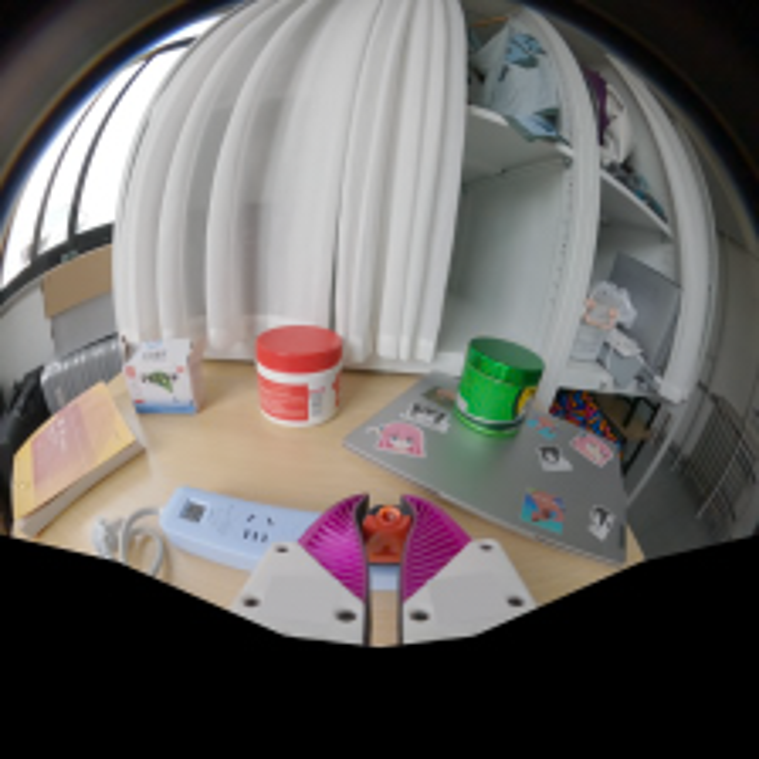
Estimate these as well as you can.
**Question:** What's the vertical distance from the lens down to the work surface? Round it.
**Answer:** 21 cm

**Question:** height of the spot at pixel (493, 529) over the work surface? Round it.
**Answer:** 0 cm

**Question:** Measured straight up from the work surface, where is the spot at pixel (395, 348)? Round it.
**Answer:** 6 cm

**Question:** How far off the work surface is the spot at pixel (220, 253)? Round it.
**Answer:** 18 cm

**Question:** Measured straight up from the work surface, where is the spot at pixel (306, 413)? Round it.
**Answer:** 2 cm

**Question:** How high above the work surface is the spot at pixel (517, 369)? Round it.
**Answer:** 10 cm

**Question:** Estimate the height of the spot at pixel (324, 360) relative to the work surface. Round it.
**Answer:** 8 cm

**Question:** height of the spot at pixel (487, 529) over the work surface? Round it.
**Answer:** 0 cm

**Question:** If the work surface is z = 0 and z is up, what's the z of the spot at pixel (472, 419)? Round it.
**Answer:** 3 cm

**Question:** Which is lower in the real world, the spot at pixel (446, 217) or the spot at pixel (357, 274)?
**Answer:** the spot at pixel (357, 274)

